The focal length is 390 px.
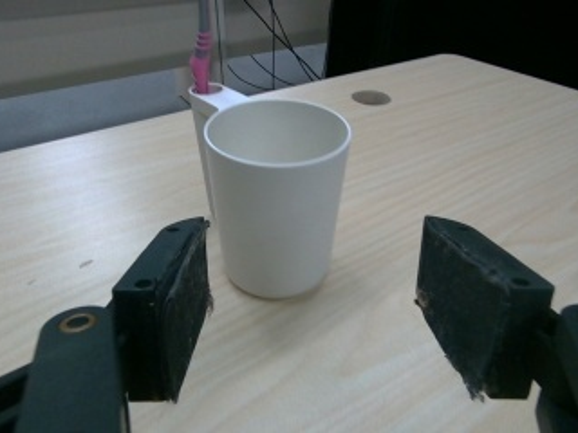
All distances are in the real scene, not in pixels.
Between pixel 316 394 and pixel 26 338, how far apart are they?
16.1 centimetres

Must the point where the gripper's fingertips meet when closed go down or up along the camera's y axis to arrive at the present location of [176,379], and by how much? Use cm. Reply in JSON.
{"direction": "down", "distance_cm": 2.5}

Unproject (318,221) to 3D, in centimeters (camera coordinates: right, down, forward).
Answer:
(1.5, 0.2, 20.3)

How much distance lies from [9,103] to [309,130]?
2.393 meters

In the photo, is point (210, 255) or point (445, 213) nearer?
point (210, 255)

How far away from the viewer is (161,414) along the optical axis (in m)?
0.181

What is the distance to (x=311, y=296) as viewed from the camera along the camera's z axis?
239 mm

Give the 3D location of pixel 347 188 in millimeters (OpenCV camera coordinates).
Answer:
(49, -24, 333)

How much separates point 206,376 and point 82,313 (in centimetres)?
14.3

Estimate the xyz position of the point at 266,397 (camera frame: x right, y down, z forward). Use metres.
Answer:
(-0.011, 0.088, 0.189)

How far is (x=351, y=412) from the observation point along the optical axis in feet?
0.605

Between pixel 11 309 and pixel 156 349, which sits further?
pixel 11 309

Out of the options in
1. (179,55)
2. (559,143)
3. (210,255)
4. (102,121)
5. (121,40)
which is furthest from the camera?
(102,121)

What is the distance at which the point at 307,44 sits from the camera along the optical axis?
177.1 cm

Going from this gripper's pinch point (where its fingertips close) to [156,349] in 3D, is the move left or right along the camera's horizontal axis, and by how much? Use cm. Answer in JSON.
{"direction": "left", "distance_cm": 3.2}

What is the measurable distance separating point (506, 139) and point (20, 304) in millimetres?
445

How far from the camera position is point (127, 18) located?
4.385 feet

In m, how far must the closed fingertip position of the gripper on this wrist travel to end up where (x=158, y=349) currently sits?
0.056

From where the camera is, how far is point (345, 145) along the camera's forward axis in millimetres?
189

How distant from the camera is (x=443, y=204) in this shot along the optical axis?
31.6cm

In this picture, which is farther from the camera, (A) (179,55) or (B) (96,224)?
(A) (179,55)

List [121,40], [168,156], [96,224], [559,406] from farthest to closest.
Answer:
1. [121,40]
2. [168,156]
3. [96,224]
4. [559,406]

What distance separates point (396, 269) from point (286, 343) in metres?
0.092

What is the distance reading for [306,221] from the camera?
7.78 inches

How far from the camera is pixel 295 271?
22.0cm

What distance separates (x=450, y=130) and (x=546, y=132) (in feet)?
0.337

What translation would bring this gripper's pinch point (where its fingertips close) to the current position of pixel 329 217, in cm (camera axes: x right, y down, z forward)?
(1.4, -0.7, 9.7)
